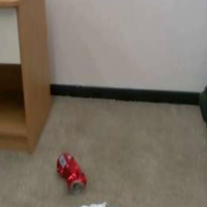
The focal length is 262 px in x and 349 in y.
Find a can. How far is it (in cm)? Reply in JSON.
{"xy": [72, 171], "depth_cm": 86.9}
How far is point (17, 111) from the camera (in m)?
1.09
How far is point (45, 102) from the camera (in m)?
1.16
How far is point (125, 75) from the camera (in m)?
1.24
